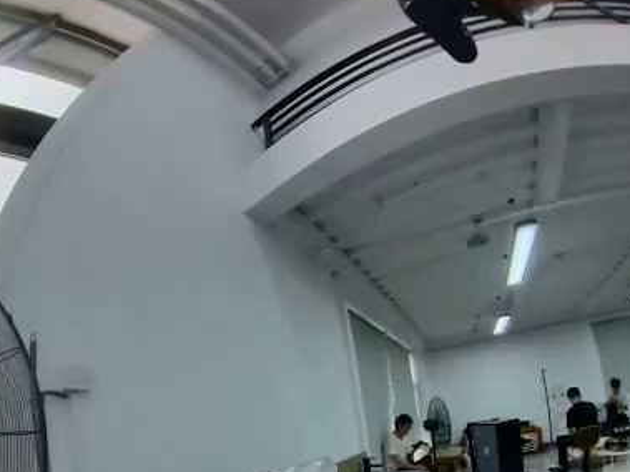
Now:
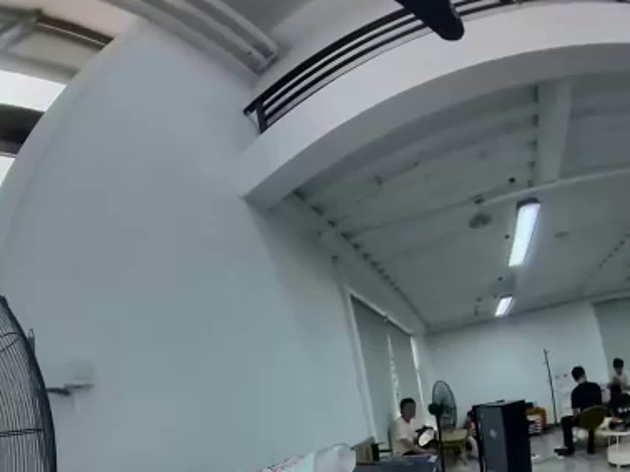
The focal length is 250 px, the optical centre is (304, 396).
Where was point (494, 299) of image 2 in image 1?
[493, 318]
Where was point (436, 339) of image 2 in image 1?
[434, 356]
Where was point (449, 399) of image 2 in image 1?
[444, 416]
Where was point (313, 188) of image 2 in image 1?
[315, 205]
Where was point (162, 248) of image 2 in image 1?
[163, 260]
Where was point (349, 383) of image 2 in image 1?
[344, 397]
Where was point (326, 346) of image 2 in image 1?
[321, 360]
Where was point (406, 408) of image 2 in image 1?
[402, 423]
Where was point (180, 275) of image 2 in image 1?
[179, 286]
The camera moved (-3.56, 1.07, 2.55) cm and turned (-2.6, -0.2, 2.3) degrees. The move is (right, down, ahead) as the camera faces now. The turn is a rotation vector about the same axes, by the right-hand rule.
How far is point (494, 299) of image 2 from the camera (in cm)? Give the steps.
Same point in image 1: (493, 318)
Lens distortion: too large to triangulate
Depth by eye ~ 358.7 cm
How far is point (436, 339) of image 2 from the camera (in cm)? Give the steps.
Same point in image 1: (434, 356)
Lens distortion: too large to triangulate
Depth by eye ~ 436.6 cm
